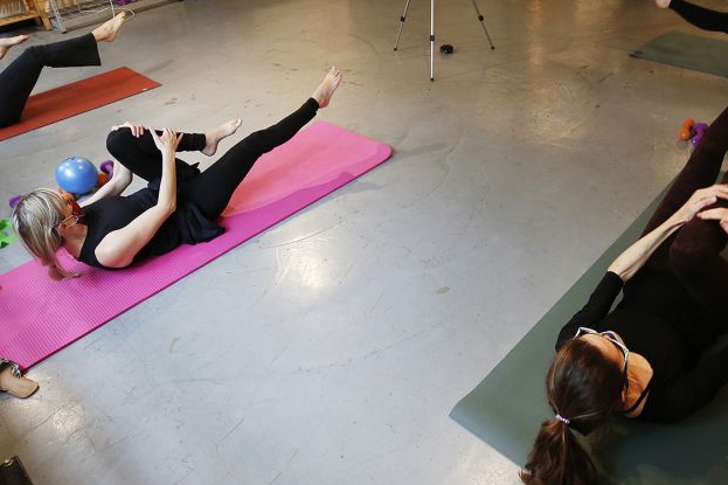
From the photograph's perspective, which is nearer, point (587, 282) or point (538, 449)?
point (538, 449)

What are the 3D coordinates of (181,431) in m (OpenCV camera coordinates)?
(-0.59, 0.61, 2.12)

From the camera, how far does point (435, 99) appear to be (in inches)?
156

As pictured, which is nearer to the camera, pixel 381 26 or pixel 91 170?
pixel 91 170

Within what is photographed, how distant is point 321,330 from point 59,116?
3.00 meters

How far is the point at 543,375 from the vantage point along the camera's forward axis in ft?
6.72

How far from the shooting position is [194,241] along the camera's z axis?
9.58 feet

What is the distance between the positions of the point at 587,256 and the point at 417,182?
3.30 feet

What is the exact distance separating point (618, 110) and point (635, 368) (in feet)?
7.96

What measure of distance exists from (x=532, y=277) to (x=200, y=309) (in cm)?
137

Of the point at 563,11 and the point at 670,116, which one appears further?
the point at 563,11

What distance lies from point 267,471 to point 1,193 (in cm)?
256

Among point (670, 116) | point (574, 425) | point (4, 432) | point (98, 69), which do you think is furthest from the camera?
point (98, 69)

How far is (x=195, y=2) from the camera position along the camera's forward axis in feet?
22.1

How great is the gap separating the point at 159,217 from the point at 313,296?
2.46 feet

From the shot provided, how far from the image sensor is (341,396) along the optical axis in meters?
2.13

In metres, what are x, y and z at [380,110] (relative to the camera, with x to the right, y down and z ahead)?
(0.12, -0.87, 3.92)

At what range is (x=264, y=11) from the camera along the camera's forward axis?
6175mm

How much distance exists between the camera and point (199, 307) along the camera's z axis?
2.60 meters

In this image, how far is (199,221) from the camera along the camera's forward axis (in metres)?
2.89

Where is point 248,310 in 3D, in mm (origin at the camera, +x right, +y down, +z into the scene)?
(-457, 267, 2556)

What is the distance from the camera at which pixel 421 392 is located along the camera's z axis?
6.87ft

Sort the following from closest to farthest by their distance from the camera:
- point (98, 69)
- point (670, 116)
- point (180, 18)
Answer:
point (670, 116) → point (98, 69) → point (180, 18)
